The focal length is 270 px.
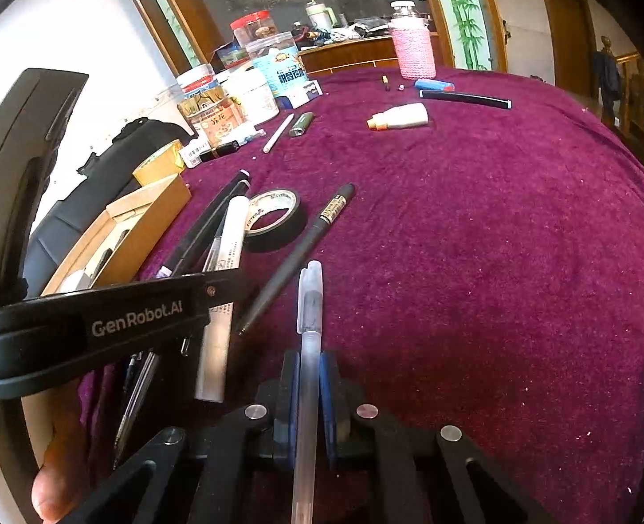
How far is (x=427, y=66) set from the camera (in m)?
0.423

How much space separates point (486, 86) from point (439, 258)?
464mm

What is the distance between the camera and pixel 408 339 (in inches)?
4.86

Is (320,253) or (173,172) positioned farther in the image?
(173,172)

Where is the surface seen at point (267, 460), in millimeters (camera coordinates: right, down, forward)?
(-14, 54, 59)

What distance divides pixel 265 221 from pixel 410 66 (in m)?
0.485

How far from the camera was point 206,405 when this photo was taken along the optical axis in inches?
4.91

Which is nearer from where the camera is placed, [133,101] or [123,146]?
[123,146]

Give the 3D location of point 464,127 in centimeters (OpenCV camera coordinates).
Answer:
(16.7, -16.0, 25.9)

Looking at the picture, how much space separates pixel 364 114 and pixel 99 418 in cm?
45.4

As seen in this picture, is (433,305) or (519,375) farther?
(433,305)

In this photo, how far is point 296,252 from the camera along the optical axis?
0.581 feet

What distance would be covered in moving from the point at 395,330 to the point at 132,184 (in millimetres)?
1440

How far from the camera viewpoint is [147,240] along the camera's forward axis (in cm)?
24.8

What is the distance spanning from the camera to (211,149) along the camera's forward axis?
1.289 ft

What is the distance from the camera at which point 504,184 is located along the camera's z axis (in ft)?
0.587

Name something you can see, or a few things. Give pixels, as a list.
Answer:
- frosted clear pen (308,362)

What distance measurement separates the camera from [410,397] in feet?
0.342
